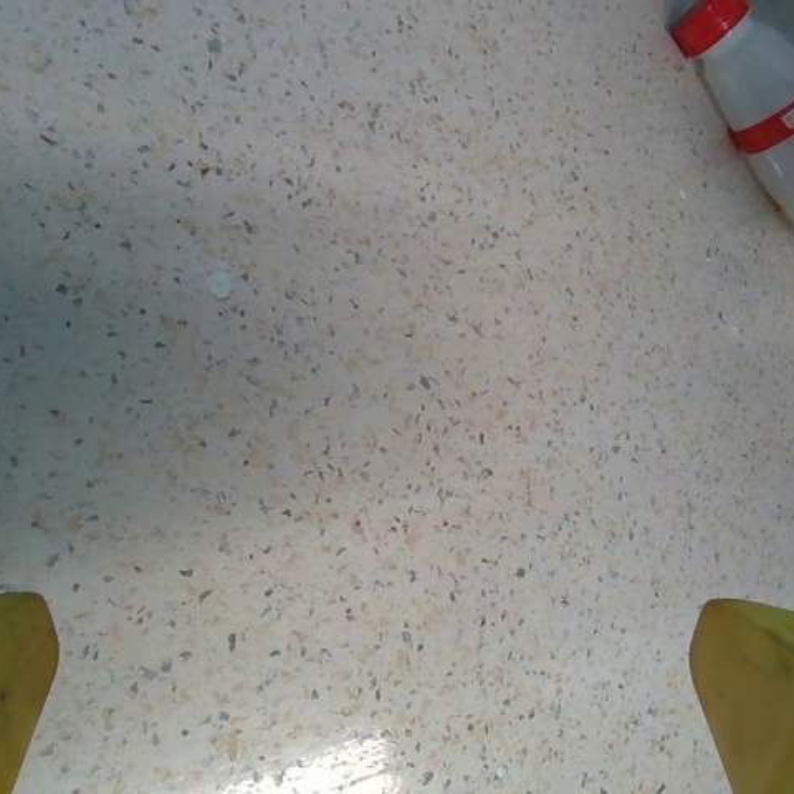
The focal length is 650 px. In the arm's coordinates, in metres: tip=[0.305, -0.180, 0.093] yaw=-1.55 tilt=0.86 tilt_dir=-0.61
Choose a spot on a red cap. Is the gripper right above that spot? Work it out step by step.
Red cap: pixel (695, 40)
Going straight down, the gripper lands at: (188, 585)
Gap right in the image ≈ 0.237 m
Gap up in the image ≈ 0.251 m
Image right, in the arm's axes = (cos(yaw), sin(yaw)) = (cos(-1.55), sin(-1.55)) = (0.021, -1.000)
Image up, in the arm's axes = (-sin(yaw), cos(yaw)) = (1.000, 0.021)
Move = gap right × image right + gap up × image up = 0.237 × (0.021, -1.000) + 0.251 × (1.000, 0.021) = (0.256, -0.232) m
New position = tip + move = (0.305, -0.180) + (0.256, -0.232) = (0.561, -0.412) m
Length of the move = √(0.256² + (-0.232)²) = 0.345 m
Lined up (within 0.02 m)? 0.345 ≥ 0.02, so no
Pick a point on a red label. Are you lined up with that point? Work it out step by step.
Red label: pixel (789, 119)
Going straight down, the gripper lands at: (188, 585)
Gap right in the image ≈ 0.283 m
Gap up in the image ≈ 0.214 m
Image right, in the arm's axes = (cos(yaw), sin(yaw)) = (cos(-1.55), sin(-1.55)) = (0.021, -1.000)
Image up, in the arm's axes = (-sin(yaw), cos(yaw)) = (1.000, 0.021)
Move = gap right × image right + gap up × image up = 0.283 × (0.021, -1.000) + 0.214 × (1.000, 0.021) = (0.220, -0.279) m
New position = tip + move = (0.305, -0.180) + (0.220, -0.279) = (0.525, -0.459) m
Length of the move = √(0.220² + (-0.279)²) = 0.355 m
Lined up (within 0.02 m)? 0.355 ≥ 0.02, so no
